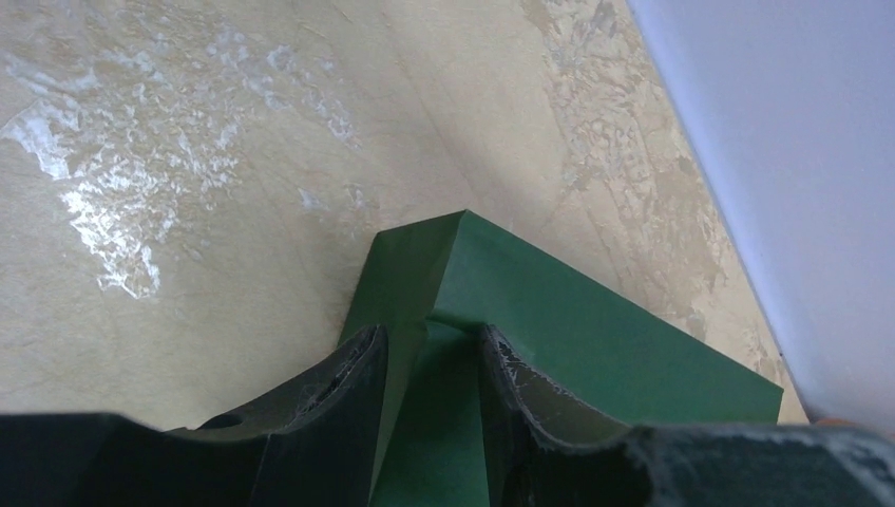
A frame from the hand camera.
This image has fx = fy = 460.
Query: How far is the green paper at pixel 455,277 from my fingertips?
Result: 1.9 centimeters
